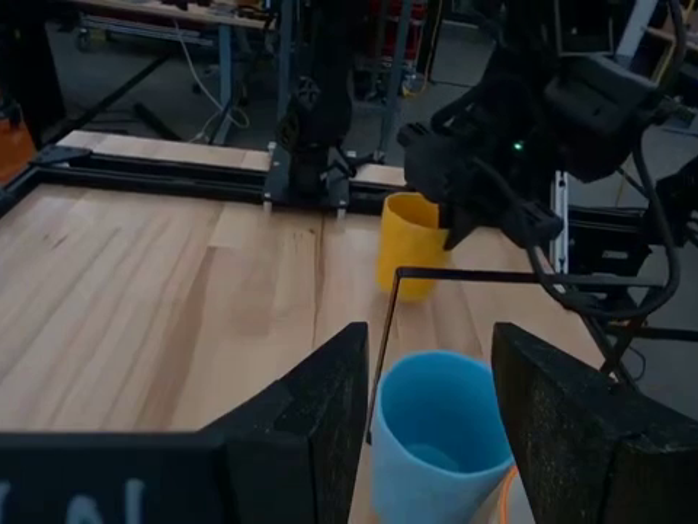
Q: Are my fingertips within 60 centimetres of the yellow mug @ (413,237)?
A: yes
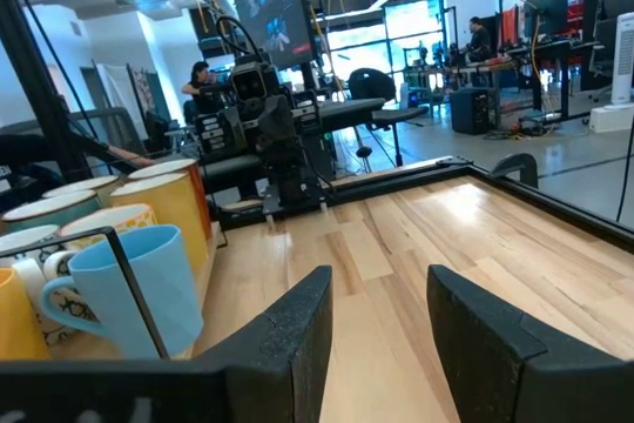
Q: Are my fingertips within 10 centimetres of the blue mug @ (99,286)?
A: no
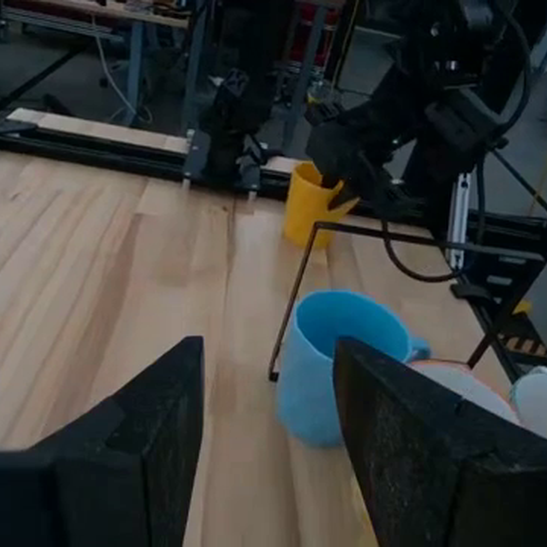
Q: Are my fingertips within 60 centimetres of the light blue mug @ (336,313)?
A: yes
